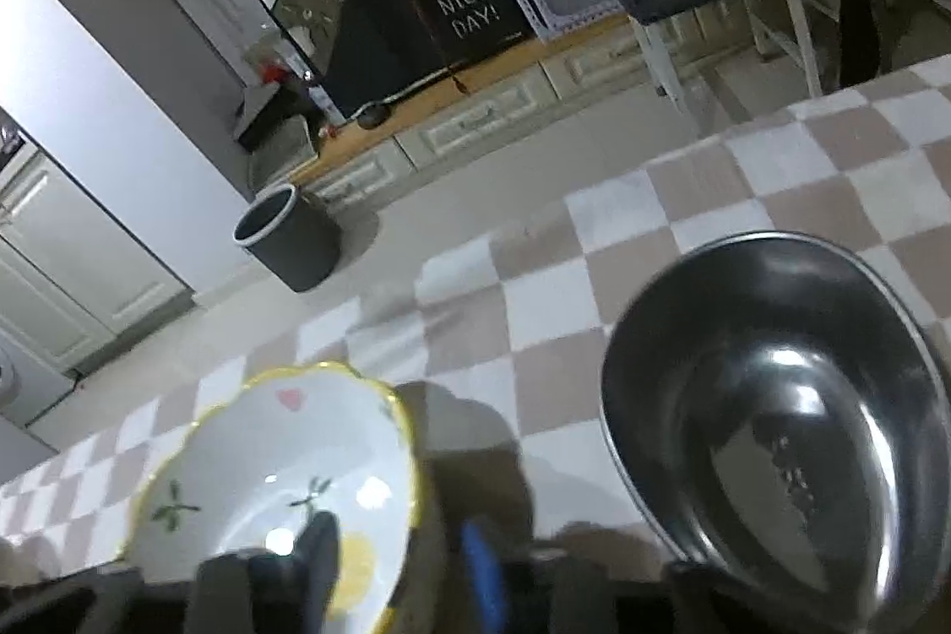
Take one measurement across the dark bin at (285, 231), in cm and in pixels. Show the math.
True span ~ 24.1 cm
Edges: (266, 267), (319, 205)
Span in the image = sqrt((319 - 266)**2 + (267 - 205)**2) = 82 px
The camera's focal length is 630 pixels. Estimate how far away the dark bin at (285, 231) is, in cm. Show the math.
Distance = focal length * true span / span in the image = 630 * 24.1 / 82 = 185.2 cm
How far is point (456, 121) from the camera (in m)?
1.67
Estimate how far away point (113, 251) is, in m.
2.02
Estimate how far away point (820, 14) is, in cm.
109.6
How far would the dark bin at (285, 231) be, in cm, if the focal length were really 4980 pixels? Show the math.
Distance = focal length * true span / span in the image = 4980 * 24.1 / 82 = 1463.6 cm
